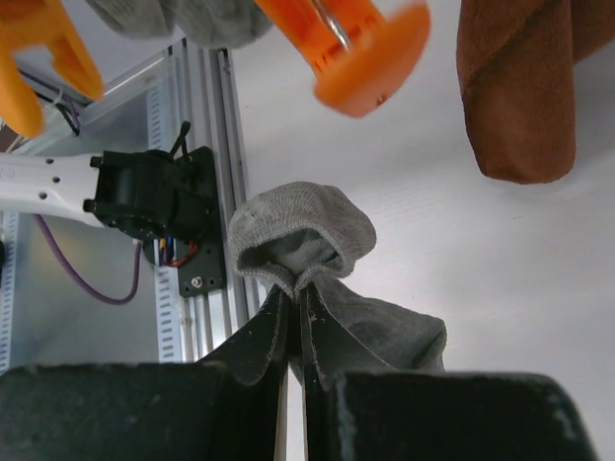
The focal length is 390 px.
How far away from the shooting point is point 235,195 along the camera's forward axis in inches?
19.79

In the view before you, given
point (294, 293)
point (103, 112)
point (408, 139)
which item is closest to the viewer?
point (294, 293)

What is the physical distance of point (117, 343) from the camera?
0.541 meters

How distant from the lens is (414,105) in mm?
414

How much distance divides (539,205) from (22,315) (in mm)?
787

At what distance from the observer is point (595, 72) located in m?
0.342

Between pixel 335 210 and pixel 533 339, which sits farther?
pixel 533 339

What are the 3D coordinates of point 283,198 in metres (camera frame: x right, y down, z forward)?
(-0.008, -0.011, 0.137)

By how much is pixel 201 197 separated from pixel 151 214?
0.103 meters

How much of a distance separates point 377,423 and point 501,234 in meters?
0.363

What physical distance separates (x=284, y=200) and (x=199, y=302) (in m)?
0.385

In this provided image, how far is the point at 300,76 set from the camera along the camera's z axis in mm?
487

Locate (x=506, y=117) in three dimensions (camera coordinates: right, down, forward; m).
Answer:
(0.124, -0.070, 0.240)

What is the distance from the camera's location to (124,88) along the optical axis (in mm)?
647

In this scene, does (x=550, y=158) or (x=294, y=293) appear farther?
(x=550, y=158)

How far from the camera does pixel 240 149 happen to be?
0.515 meters

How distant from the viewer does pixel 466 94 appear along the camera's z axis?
22.8 centimetres

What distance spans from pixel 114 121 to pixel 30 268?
301mm

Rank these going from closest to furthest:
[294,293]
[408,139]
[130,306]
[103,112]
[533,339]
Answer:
[294,293]
[533,339]
[408,139]
[130,306]
[103,112]

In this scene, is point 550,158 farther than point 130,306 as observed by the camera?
No

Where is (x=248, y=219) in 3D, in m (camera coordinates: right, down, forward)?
(-0.021, -0.004, 0.137)

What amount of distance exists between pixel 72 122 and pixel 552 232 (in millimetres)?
738

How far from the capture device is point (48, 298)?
0.633m
